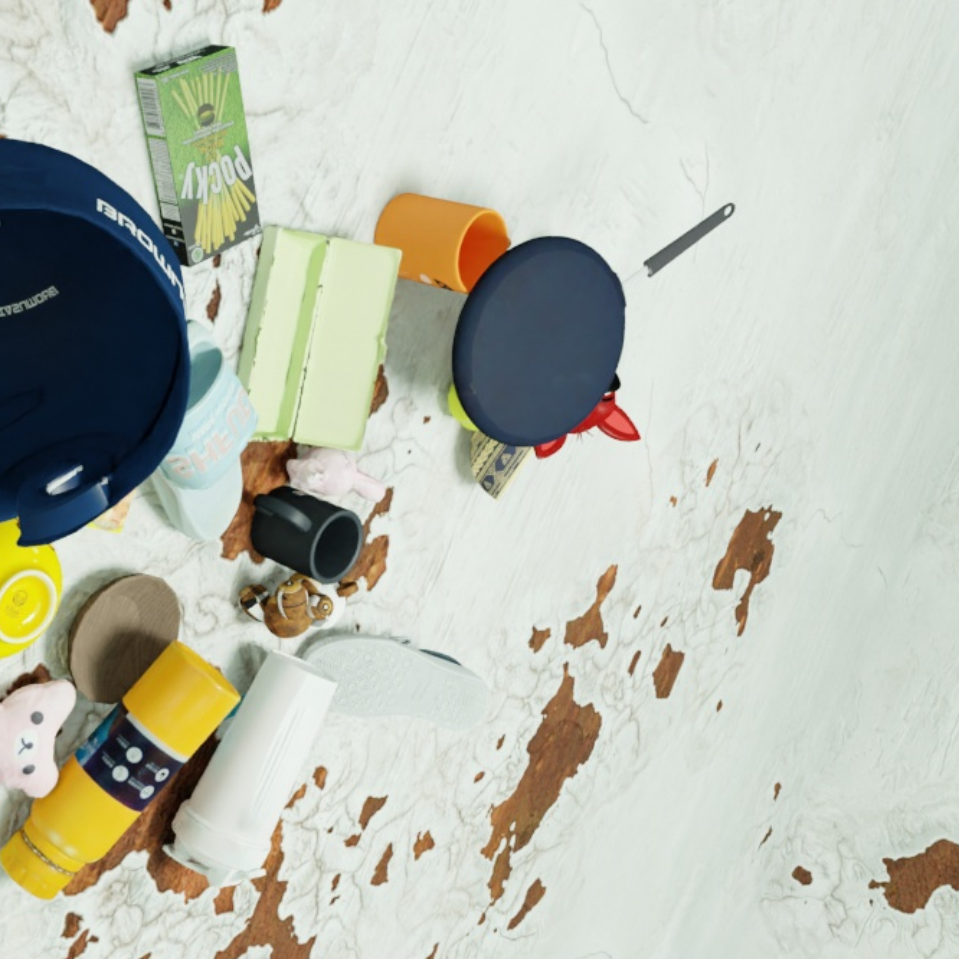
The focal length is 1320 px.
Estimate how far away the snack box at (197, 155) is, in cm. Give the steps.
Opposite edges: (183, 55), (218, 254)
True size across the view ≈ 15.6 cm
Size in the image = √((218 − 183)² + (254 − 55)²) = 202 px
Depth = focal length × true size ÷ size in the image = 1320 × 15.6 ÷ 202 = 101.9 cm
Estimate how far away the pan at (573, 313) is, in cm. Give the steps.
Opposite edges: (453, 414), (733, 205)
True size across the view ≈ 33.0 cm
Size in the image = √((733 − 453)² + (414 − 205)²) = 349 px
Depth = focal length × true size ÷ size in the image = 1320 × 33.0 ÷ 349 = 124.8 cm
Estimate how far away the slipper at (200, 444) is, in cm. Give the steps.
Opposite edges: (222, 352), (179, 531)
True size across the view ≈ 14.6 cm
Size in the image = √((222 − 179)² + (531 − 352)²) = 184 px
Depth = focal length × true size ÷ size in the image = 1320 × 14.6 ÷ 184 = 104.7 cm
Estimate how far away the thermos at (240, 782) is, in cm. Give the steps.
Opposite edges: (308, 664), (201, 874)
True size across the view ≈ 22.2 cm
Size in the image = √((308 − 201)² + (874 − 664)²) = 236 px
Depth = focal length × true size ÷ size in the image = 1320 × 22.2 ÷ 236 = 124.2 cm
